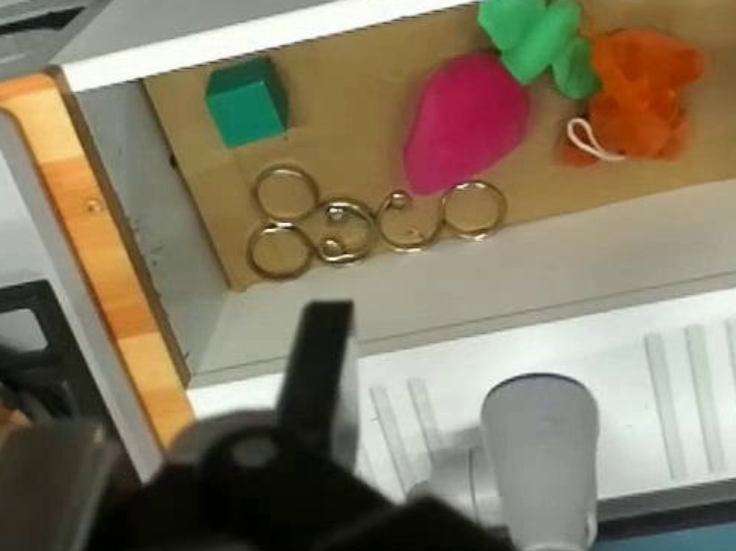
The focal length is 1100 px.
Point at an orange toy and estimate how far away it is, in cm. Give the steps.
Location: (647, 63)
Edge pixels: (642, 156), (650, 30)
Size in the image = sqrt((650 - 642)^2 + (156 - 30)^2) = 126 px
Actual size ≈ 5.9 cm
Depth = focal length * actual size / size in the image = 1100 * 5.9 / 126 = 51.5 cm
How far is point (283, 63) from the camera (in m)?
0.551
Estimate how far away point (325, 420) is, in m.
0.124
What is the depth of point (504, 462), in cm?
49.6
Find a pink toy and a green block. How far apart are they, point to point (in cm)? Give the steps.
Pink toy: at (473, 104), depth ≈ 51.9 cm
Green block: at (246, 97), depth ≈ 52.9 cm
Offset in the image plane ≈ 10.9 cm
Depth offset = 52.9 - 51.9 = 1.0 cm
Distance = sqrt(offset in the image plane^2 + depth offset^2) = sqrt(10.9^2 + 1.0^2) = 10.9 cm
